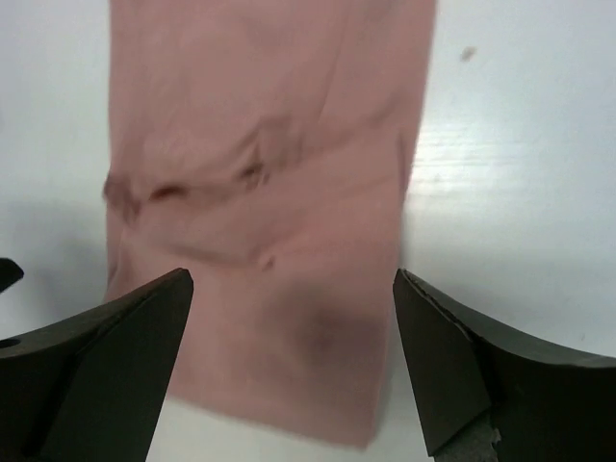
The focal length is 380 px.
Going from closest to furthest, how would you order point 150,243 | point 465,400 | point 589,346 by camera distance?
point 465,400 → point 589,346 → point 150,243

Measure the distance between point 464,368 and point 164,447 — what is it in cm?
30.5

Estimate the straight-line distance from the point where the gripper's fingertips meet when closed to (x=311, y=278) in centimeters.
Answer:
11.3

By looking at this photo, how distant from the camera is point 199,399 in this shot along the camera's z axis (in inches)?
11.55

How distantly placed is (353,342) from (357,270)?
0.160 ft

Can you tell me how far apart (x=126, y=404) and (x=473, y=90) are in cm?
23.4

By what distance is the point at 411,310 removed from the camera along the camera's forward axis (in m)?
0.127

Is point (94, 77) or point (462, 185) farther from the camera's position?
point (94, 77)

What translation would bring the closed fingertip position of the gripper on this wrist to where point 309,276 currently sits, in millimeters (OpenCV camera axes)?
(7, 11, 112)

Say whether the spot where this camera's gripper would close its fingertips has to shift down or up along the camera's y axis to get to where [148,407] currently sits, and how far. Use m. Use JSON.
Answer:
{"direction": "down", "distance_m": 0.034}

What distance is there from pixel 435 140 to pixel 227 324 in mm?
194

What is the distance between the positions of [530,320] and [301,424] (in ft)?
0.553

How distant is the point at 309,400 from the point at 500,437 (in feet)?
0.704

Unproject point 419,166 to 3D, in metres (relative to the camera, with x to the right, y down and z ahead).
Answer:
(0.069, -0.044, 0.236)

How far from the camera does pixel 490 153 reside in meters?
0.224

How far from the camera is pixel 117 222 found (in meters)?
0.306

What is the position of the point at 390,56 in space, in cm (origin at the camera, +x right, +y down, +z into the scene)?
(5.2, -11.4, 23.7)

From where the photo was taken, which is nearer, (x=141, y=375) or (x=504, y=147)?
(x=141, y=375)

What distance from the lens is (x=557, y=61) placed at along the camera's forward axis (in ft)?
0.693

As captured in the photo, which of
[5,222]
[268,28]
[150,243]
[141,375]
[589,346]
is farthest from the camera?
[5,222]

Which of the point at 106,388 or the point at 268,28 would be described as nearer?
the point at 106,388

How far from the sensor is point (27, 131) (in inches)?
12.95

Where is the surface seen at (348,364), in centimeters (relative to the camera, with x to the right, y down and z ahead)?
(2.8, 8.7, 25.7)

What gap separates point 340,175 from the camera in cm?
25.1

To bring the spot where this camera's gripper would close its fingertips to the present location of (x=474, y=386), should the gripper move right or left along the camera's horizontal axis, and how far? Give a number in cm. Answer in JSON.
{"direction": "right", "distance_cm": 4.2}

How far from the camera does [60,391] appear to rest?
7.1cm

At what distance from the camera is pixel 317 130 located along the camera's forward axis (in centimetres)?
25.4
